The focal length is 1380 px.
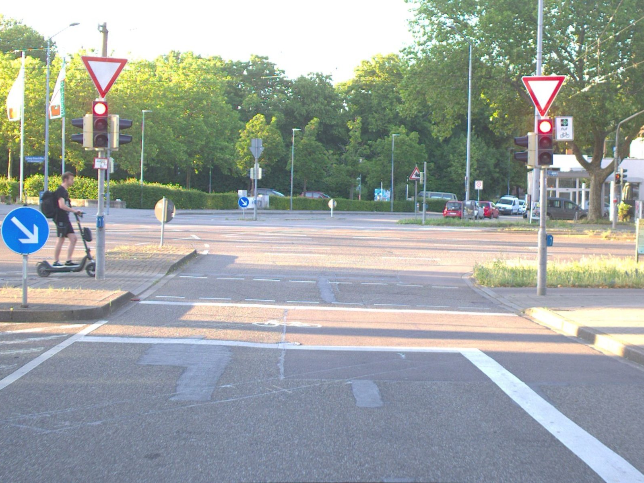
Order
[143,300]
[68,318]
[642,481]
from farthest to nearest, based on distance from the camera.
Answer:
[143,300], [68,318], [642,481]

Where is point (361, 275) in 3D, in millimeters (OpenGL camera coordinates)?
(810, -706, -28405)

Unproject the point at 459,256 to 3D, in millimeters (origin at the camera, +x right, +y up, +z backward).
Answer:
(3630, -404, -36516)

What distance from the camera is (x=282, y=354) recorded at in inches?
563

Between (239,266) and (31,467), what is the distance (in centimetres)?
2182

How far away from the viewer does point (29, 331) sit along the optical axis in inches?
654

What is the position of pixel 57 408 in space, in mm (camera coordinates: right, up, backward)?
(-1965, -1235, -10290)

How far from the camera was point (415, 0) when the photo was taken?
7988 centimetres

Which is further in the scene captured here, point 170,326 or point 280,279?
point 280,279

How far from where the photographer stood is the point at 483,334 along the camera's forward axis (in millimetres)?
17247

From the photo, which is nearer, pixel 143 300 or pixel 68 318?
pixel 68 318

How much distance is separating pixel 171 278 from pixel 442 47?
2210 inches

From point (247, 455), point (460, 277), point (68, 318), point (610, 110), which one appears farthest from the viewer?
point (610, 110)

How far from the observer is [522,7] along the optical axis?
250 ft

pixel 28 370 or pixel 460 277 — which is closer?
pixel 28 370

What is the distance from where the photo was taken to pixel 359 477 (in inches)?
312

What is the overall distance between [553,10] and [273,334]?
56.3 meters

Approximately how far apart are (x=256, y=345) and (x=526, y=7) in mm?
64844

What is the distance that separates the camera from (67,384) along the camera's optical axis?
38.1 ft

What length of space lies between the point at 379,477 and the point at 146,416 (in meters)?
2.74

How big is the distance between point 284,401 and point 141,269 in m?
16.2

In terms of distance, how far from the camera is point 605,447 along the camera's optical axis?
8.99 m

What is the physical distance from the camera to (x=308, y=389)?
38.2 ft
